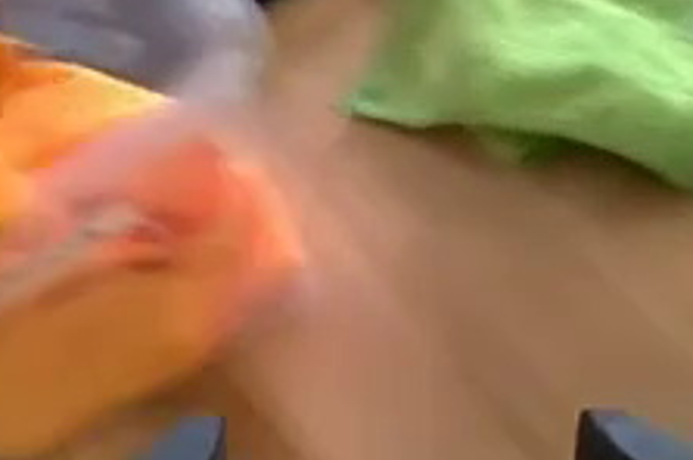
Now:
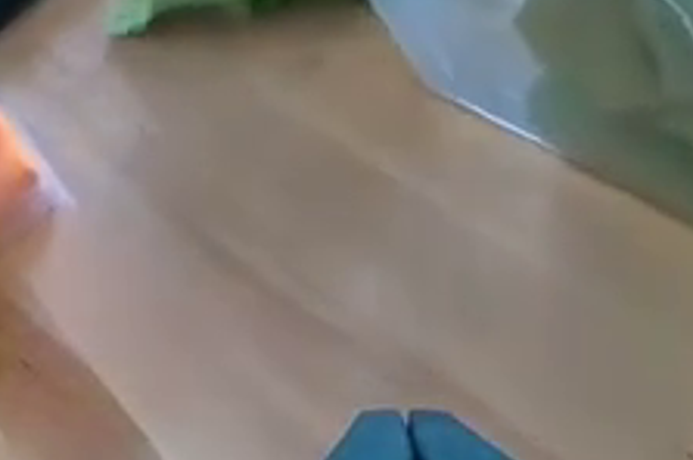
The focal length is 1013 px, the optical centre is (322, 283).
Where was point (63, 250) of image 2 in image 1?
[324, 362]
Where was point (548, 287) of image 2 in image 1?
out of view
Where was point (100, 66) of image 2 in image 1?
[349, 126]
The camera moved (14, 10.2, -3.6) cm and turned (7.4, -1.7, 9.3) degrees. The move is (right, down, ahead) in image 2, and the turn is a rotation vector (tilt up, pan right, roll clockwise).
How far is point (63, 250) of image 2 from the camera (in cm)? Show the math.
Match in image 1: (324, 362)
Lens distortion: small
With the camera's turn undone = (324, 362) rotated by (-7.4, 1.7, -9.3) degrees = (378, 491)
Shift in x = 378 − 63 = 315 px
Pixels from centre = 378 − 322 = 56 px
Depth = (focal length × move right − pixels from centre × move ahead) / shift = (1013 × 14 − 56 × (-3.6)) / 315 = (14182 − (-201.6)) / 315 = 14383.6 / 315 = 45.7 cm
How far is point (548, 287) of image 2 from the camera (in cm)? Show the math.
Match in image 1: out of view, so can't triangulate
Depth ≈ 33.1 cm
